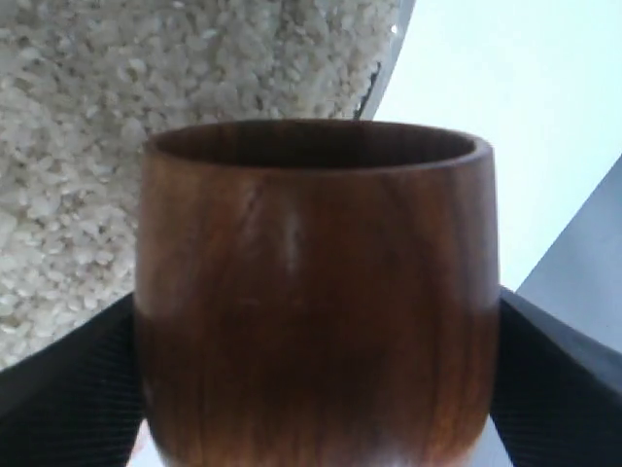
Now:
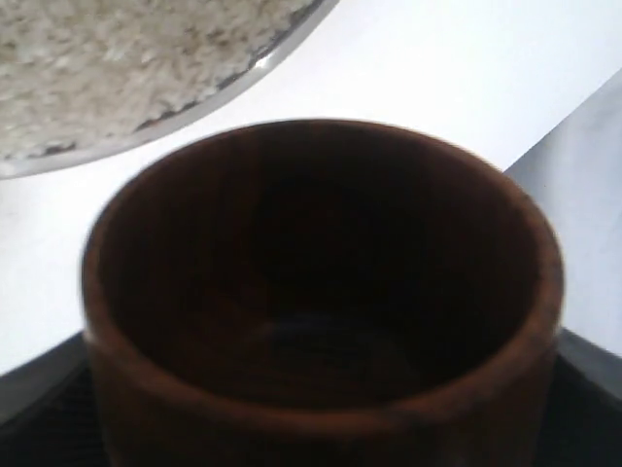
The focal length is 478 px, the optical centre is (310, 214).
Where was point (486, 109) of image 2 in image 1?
[599, 79]
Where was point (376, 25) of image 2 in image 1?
[440, 68]
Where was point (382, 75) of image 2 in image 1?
[462, 106]
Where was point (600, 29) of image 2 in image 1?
out of view
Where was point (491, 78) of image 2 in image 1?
[594, 49]
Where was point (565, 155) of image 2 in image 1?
out of view
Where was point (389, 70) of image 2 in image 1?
[468, 98]
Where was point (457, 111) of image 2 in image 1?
[563, 97]
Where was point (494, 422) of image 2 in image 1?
on the gripper
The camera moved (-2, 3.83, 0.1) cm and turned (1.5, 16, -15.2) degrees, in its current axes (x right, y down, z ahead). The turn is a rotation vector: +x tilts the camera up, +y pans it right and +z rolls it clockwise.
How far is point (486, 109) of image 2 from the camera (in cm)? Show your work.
Match in image 1: (599, 79)
Lens distortion: small
Corrected for the turn = (599, 79) rotated by (-1.5, -16, 15.2) degrees = (459, 162)
Parallax in y = 162 - 109 = 53 px
Pixels from centre = 162 - 214 = -52 px
Depth = (focal length * move down - pixels from centre * move ahead) / parallax = (478 * 3.83 - (-52) * 0.1) / 53 = (1830.74 - (-5.2)) / 53 = 1835.94 / 53 = 34.6 cm
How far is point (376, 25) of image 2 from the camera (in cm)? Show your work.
Match in image 1: (440, 68)
Lens distortion: small
Corrected for the turn = (440, 68) rotated by (-1.5, -16, 15.2) degrees = (335, 108)
Parallax in y = 108 - 25 = 83 px
Pixels from centre = 108 - 214 = -106 px
Depth = (focal length * move down - pixels from centre * move ahead) / parallax = (478 * 3.83 - (-106) * 0.1) / 83 = (1830.74 - (-10.6)) / 83 = 1841.34 / 83 = 22.2 cm
